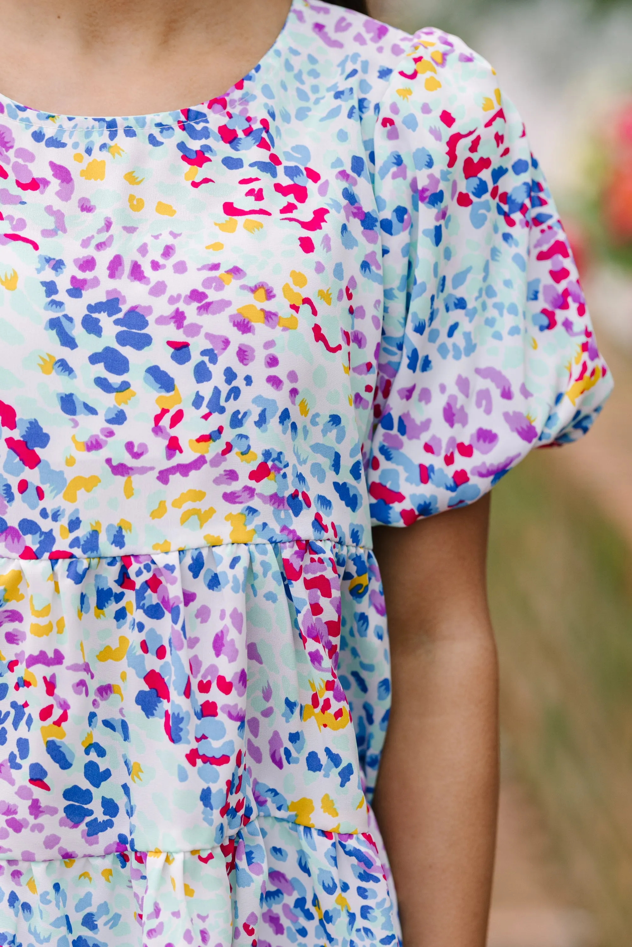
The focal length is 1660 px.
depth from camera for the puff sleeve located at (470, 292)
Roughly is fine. 34 inches
